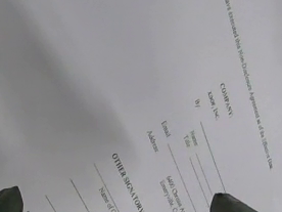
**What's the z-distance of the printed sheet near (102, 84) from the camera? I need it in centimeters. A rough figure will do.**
18

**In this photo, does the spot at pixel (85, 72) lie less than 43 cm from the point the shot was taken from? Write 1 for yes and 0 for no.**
1

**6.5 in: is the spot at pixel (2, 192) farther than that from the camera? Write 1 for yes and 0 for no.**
0

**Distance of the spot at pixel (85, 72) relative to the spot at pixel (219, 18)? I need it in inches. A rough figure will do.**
3

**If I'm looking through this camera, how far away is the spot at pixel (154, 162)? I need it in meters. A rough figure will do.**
0.20

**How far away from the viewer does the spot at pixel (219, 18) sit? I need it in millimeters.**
208

